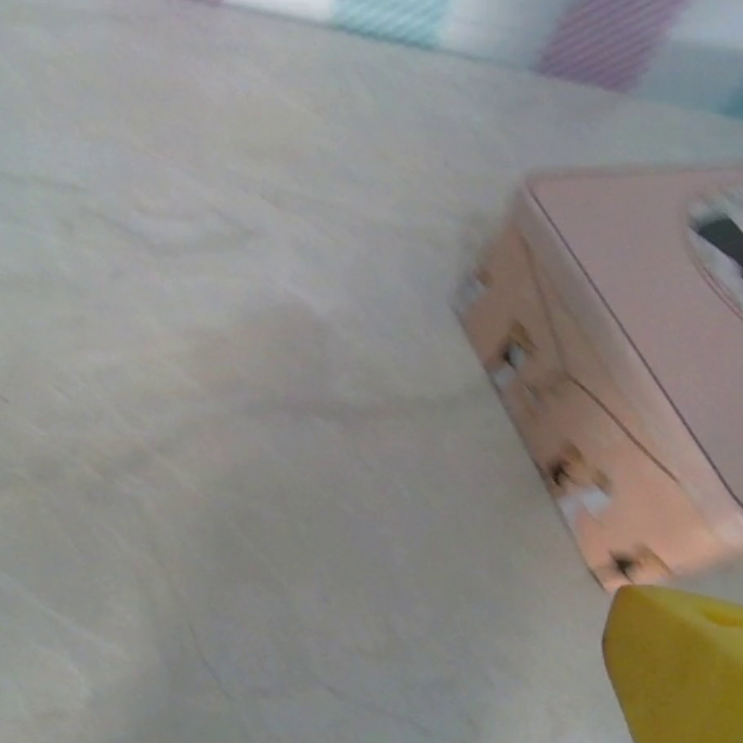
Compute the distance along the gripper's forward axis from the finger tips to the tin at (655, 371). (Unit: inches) 5.8
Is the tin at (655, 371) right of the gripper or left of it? right
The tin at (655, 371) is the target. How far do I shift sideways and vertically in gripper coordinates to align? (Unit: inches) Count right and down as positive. [5.6, 1.2]
